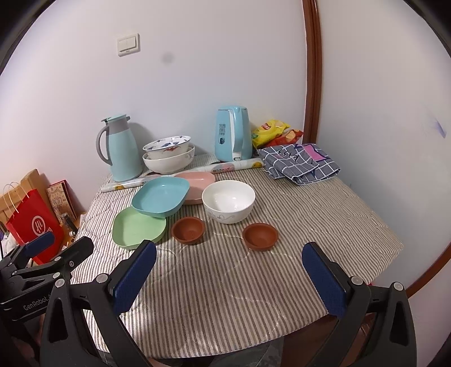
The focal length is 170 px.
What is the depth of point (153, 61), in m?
0.465
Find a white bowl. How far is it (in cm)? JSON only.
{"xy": [227, 200], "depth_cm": 43.6}
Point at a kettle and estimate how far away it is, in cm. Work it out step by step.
Pixel: (232, 138)
Edge pixels: (215, 133), (250, 133)
Size in the image = 250 − 215 = 35 px
Physical size ≈ 12.7 cm
Depth = focal length × physical size / size in the image = 170 × 12.7 / 35 = 61.7 cm
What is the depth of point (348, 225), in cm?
36.7
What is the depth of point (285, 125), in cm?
64.1
